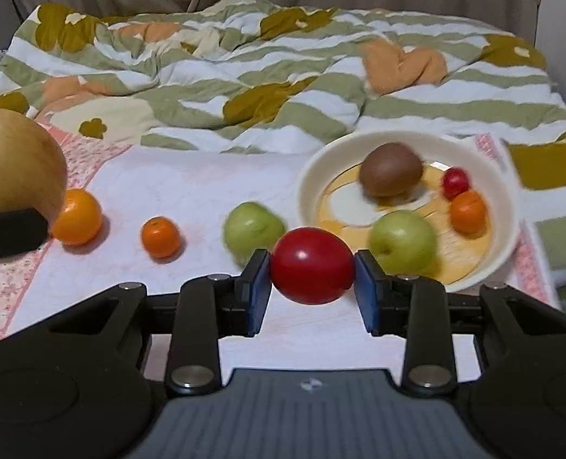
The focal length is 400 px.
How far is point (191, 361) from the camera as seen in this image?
6.8 centimetres

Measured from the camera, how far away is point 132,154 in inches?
19.44

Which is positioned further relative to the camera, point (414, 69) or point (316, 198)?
point (414, 69)

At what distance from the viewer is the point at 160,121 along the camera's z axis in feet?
2.709

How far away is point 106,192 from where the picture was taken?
42.9 cm

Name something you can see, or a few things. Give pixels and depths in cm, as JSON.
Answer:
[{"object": "white cloth", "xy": [195, 182], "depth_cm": 42.7}, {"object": "green apple", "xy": [402, 241], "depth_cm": 28.6}, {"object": "white bowl", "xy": [502, 204], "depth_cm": 32.9}, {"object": "kiwi", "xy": [390, 169], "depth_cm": 35.5}, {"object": "small red tomato", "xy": [312, 265], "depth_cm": 13.3}]

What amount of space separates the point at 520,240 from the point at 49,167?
0.359 m

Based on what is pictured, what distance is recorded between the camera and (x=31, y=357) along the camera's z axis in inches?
2.35

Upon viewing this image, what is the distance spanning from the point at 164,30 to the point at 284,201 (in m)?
0.949

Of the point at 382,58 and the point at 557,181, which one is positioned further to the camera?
the point at 382,58

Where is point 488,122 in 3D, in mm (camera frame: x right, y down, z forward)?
(417, -208, 726)

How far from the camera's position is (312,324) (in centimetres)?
30.6

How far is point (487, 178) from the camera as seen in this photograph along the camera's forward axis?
13.88 inches

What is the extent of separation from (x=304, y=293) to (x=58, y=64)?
1183 millimetres

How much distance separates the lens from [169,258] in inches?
14.30

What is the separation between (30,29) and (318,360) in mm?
1296

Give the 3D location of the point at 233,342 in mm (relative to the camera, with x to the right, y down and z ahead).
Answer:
(-39, 88, 303)
